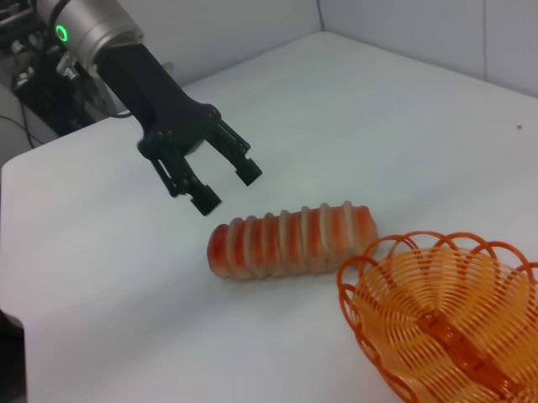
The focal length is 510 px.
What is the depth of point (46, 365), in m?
0.477
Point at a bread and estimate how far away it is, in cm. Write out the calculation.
Pixel: (294, 239)
Edge pixels: (208, 257), (376, 229)
Apparent size = √((376 - 208)² + (257 - 229)²) = 170 px
True size ≈ 15.7 cm
Depth = focal length × true size / apparent size = 510 × 15.7 / 170 = 47.1 cm
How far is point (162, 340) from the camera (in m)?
0.463
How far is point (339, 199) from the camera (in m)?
0.547
